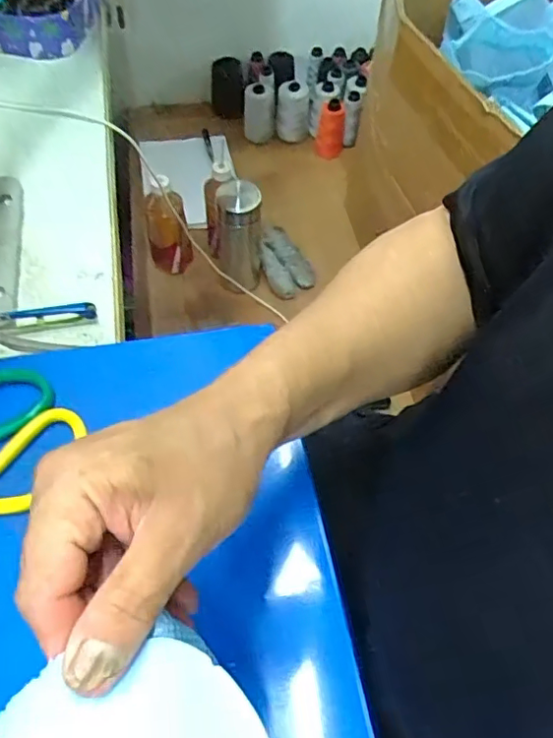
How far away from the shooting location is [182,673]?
0.637ft

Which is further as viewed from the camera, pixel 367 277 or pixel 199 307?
pixel 199 307

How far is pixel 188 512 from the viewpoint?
210mm

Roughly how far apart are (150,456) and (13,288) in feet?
1.164

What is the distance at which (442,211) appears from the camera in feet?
1.225

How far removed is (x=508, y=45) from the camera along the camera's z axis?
59.8 centimetres

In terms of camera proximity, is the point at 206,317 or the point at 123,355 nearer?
the point at 123,355

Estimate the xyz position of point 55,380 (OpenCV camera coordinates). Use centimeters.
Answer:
(-16.8, 0.9, 43.5)

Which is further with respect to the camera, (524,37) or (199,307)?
(199,307)

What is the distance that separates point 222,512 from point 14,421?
0.255 meters

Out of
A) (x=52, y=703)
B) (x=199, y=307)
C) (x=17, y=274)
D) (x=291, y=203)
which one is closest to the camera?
(x=52, y=703)

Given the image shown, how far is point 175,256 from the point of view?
1027 millimetres

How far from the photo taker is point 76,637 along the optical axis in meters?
0.195

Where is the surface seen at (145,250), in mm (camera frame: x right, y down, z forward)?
(-228, -206, 993)

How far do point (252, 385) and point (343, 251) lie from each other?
99.2cm

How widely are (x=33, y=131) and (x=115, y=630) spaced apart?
638mm

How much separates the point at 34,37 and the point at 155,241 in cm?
37.0

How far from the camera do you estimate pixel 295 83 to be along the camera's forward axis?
1.144 meters

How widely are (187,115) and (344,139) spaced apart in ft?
1.175

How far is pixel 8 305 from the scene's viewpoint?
0.497 meters

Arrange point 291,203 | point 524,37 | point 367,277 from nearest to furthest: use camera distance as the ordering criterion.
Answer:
point 367,277 < point 524,37 < point 291,203

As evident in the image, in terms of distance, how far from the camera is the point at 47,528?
0.202 m

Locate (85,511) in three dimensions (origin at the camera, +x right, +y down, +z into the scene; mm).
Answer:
(-69, 51, 205)
